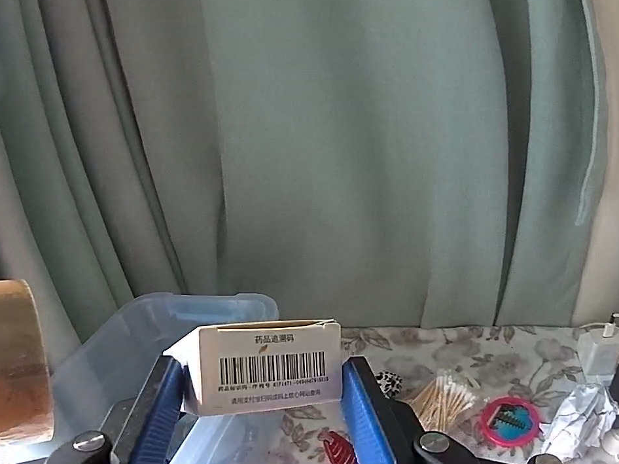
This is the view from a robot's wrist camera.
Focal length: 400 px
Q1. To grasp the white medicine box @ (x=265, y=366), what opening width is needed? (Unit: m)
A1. Somewhere near 0.025 metres.

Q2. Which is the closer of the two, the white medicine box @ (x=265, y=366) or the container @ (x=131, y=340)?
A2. The nearer one is the white medicine box.

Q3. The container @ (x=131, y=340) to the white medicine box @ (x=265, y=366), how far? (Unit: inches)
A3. They're about 16.0 inches apart.

